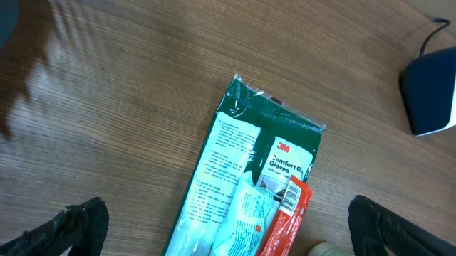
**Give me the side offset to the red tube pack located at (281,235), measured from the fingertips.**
It's 0.049 m to the right.

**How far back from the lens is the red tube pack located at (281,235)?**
Somewhere near 0.216 m.

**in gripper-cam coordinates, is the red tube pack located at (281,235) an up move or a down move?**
Down, toward the red tube pack located at (281,235).

